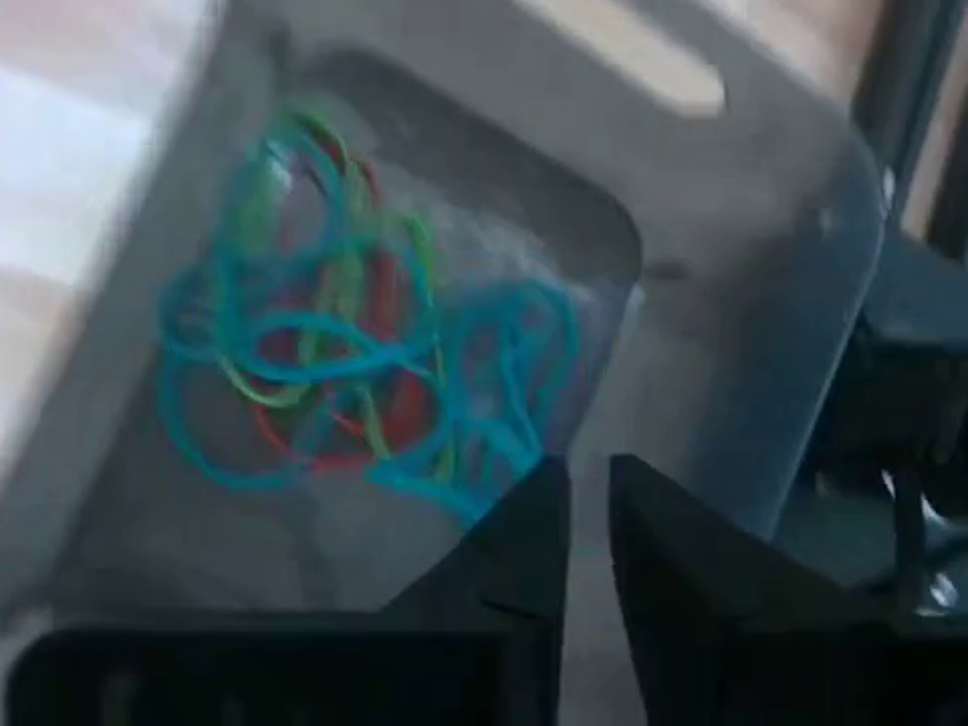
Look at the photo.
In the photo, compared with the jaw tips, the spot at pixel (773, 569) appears lower.
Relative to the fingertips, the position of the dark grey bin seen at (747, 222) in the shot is higher.
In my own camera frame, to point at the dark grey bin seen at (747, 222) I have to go up.
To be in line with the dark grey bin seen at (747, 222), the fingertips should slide 66 millimetres right.
